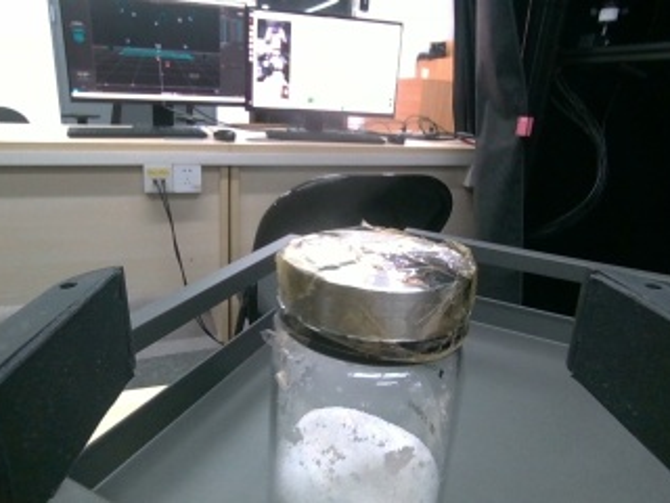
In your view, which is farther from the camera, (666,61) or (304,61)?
(304,61)

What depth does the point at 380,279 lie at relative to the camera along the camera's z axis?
128 millimetres

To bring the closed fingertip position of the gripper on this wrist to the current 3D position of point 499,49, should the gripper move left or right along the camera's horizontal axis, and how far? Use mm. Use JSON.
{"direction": "right", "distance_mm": 476}

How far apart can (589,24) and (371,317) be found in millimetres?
1524

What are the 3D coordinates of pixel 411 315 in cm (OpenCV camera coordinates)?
(2.0, 1.7, 12.3)

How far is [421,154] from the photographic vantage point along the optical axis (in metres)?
1.700

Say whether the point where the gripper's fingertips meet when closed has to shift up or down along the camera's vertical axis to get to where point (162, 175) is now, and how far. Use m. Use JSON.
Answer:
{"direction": "up", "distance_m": 0.251}

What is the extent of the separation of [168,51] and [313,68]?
0.530m

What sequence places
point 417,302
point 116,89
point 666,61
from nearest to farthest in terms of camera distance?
point 417,302 < point 666,61 < point 116,89

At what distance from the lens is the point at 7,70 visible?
2.877 metres

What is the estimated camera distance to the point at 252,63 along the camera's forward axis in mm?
1662

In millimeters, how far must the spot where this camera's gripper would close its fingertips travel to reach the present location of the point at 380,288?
14

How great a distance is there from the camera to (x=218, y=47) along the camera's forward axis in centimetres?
161.1

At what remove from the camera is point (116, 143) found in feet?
4.446

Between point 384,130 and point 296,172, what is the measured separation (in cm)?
59.3

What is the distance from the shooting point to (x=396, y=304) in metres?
0.122

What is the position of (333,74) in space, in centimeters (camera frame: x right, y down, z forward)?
(-0.7, -68.6, 176.7)

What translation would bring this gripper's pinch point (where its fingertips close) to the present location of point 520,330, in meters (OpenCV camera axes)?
(0.135, 0.050, 0.232)

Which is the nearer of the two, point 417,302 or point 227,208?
point 417,302

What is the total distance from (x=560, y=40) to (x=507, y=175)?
1.303ft

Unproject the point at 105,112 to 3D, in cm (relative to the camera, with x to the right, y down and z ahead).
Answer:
(-88.9, -54.0, 170.1)

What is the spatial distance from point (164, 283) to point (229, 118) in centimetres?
75.0

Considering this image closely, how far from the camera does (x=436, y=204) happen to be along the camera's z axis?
3.461 ft

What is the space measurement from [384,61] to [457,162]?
1.631 ft

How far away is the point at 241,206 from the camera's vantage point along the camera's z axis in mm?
1567

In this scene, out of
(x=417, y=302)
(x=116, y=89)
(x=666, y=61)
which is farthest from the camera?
(x=116, y=89)

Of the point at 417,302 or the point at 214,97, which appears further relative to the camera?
the point at 214,97
